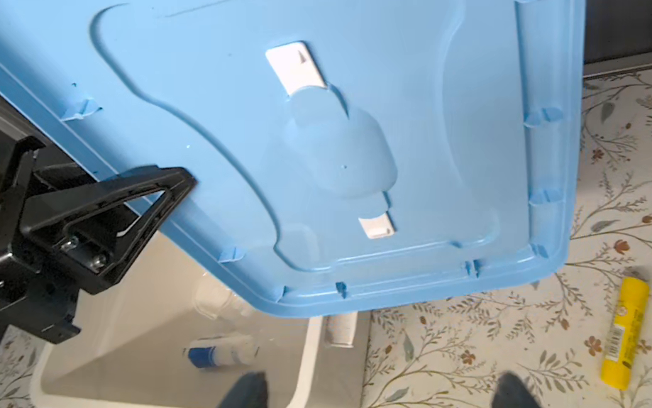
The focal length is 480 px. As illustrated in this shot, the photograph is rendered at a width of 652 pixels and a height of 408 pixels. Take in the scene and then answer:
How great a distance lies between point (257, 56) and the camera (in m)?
0.207

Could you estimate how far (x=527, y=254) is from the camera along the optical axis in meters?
0.306

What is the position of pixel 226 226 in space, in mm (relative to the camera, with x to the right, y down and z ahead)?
(-60, 11, 315)

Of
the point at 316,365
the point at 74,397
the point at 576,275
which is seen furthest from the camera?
the point at 74,397

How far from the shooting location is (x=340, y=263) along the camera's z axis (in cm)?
33.8

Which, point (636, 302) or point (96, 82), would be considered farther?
point (636, 302)

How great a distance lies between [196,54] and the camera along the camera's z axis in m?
0.209

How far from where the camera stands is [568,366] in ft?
1.584

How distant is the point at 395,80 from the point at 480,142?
5.7 cm

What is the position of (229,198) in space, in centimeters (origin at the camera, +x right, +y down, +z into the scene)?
(-5.5, -0.5, 29.2)

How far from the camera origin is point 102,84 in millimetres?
227

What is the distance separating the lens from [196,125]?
0.247 metres

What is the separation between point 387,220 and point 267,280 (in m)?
0.111

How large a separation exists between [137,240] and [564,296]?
42.8 centimetres

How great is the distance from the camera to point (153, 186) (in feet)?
0.900

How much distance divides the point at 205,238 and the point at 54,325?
0.087m

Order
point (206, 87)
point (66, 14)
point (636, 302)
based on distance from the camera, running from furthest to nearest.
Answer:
point (636, 302), point (206, 87), point (66, 14)

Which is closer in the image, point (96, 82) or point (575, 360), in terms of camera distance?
point (96, 82)

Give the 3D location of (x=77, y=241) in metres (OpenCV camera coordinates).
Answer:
(-0.132, 0.016, 0.281)

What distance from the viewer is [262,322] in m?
0.666

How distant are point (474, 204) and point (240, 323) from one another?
476mm

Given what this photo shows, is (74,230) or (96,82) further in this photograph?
(74,230)

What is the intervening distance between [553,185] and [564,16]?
10.3 centimetres
